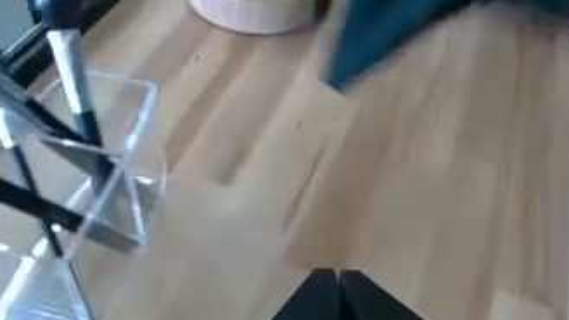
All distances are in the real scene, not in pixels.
Give an estimate of the distance between pixel (196, 173) and pixel (332, 163).
around 9.6 cm
In this picture, how far from the camera is pixel (502, 198)?
around 38.3 cm
Say whether pixel (61, 54) is located less than 62 cm from the camera that shot this. True or false?
true
Which one is closer to the lens, pixel (229, 165) or pixel (287, 64), in this image?
pixel (229, 165)
From this vantage point, how far off is pixel (332, 163)?
around 39.8 cm
Is pixel (196, 173) less than 60 cm out from the lens? True or false?
true
How far off is pixel (308, 151) from whoever took this picture?
around 40.6 cm
